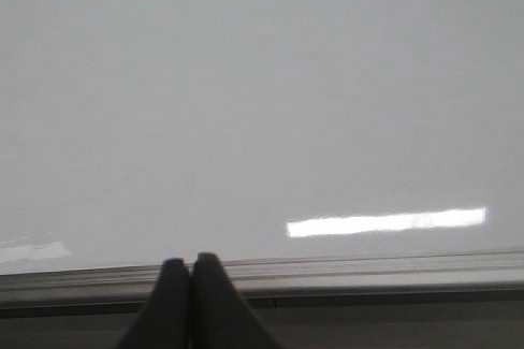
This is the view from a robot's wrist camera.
Lateral offset, tool tip to the rail near (362, 270), in cm? Round it. Write numbers in words.
right nine centimetres
How far to go forward till I'm level with the rail near (362, 270), in cm? Round it. Write numbers in words.
fifteen centimetres
